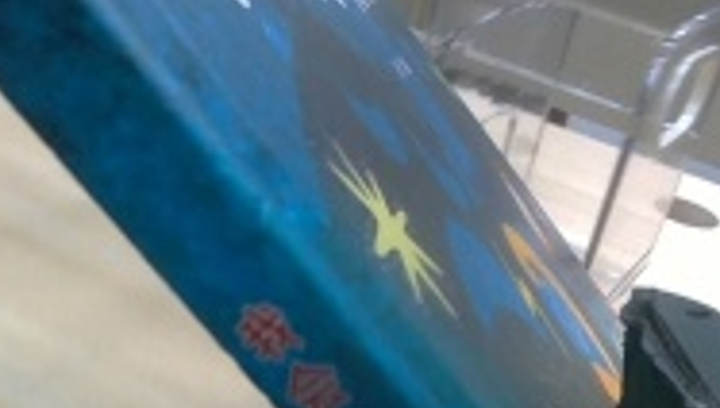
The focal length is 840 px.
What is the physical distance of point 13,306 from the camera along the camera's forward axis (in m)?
0.341

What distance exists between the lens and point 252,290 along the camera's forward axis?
0.188 feet

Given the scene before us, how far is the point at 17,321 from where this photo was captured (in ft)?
1.090

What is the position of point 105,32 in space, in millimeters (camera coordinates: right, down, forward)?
(-15, -10, 54)

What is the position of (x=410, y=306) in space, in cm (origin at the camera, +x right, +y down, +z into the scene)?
(0.4, 0.8, 6.7)

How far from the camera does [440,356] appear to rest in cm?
6.5

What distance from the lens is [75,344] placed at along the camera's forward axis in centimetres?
32.5

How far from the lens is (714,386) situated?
73 millimetres

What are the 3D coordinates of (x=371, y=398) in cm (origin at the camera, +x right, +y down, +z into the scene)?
(0.1, 1.4, 5.8)

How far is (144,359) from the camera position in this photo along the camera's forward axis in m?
0.322

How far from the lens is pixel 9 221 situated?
398 mm

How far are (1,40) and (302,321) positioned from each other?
25 mm

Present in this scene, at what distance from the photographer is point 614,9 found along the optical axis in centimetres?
171.5
